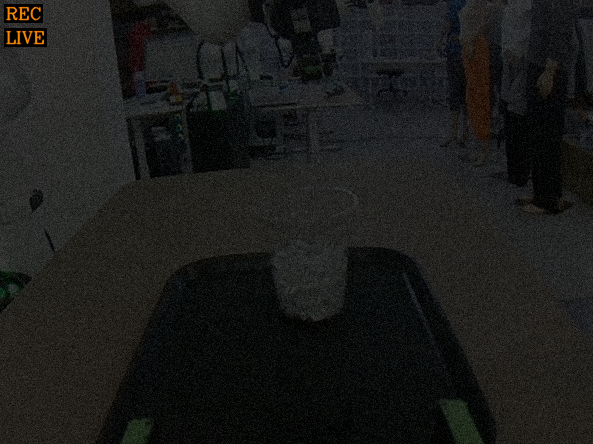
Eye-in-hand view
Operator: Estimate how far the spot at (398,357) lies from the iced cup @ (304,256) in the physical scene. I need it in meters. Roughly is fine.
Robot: approximately 0.1 m
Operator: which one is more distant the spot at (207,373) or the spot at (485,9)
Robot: the spot at (485,9)
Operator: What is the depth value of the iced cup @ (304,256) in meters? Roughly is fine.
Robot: approximately 0.4 m
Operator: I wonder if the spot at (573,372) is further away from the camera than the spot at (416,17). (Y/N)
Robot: N
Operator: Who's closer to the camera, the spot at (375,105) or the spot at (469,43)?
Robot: the spot at (469,43)
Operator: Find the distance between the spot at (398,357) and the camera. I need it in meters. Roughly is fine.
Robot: approximately 0.4 m
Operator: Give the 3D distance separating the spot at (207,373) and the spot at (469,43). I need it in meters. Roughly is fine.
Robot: approximately 3.8 m
